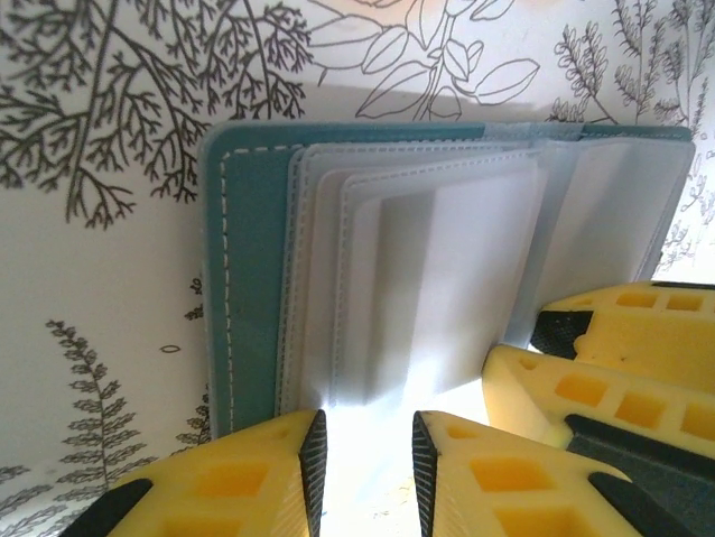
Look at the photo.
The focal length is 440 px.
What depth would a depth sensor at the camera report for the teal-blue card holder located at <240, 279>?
Around 7.1 centimeters.

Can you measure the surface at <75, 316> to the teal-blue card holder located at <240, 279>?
Around 2.5 centimeters.

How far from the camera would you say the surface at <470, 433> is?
Around 7.7 centimeters.

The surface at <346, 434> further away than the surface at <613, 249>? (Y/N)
N.

